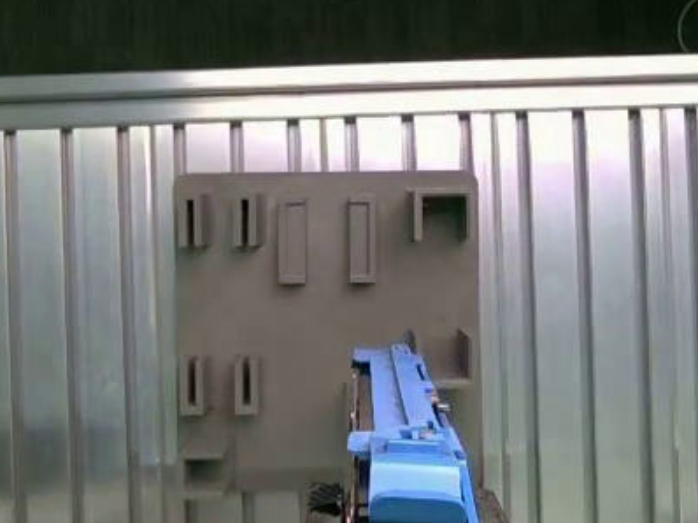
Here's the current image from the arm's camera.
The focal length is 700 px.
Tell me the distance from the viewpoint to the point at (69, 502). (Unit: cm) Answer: 49.2 cm
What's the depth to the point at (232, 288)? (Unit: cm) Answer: 47.4 cm
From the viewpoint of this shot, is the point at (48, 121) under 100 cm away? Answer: yep
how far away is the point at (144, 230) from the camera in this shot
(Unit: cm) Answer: 48.2 cm
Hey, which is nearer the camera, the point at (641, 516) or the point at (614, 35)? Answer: the point at (641, 516)
